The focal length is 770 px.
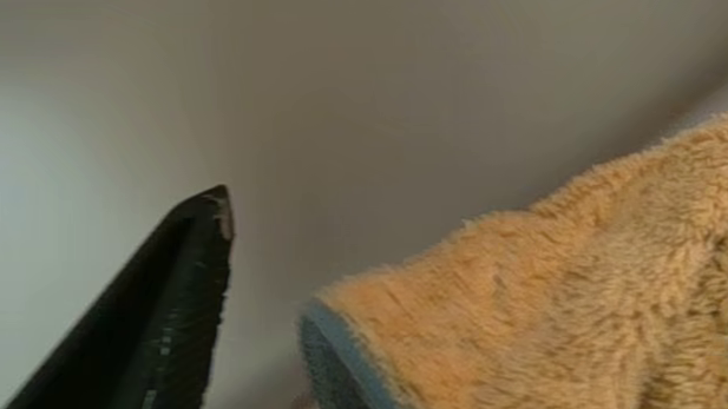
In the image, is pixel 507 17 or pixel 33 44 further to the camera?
pixel 507 17

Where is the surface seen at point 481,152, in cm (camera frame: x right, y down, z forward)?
(4.0, -1.7, 25.4)

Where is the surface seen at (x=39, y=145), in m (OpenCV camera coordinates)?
(-0.064, -0.011, 0.156)

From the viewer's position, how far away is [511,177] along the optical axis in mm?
266

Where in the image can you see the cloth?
[592,363]

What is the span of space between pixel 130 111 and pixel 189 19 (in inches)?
0.91

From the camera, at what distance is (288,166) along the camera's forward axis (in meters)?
0.203

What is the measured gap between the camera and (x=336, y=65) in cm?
19.9

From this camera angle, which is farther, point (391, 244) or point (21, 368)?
point (391, 244)

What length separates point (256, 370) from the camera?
0.216 m

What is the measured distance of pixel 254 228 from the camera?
0.665 feet

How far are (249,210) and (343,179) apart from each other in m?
0.031

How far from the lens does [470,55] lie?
0.761ft

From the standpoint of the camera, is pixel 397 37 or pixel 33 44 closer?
pixel 33 44

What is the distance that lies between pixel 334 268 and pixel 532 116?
9.0cm

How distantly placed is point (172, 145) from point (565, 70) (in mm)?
147

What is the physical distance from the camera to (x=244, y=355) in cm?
21.3

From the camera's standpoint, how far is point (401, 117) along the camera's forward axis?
0.224 m
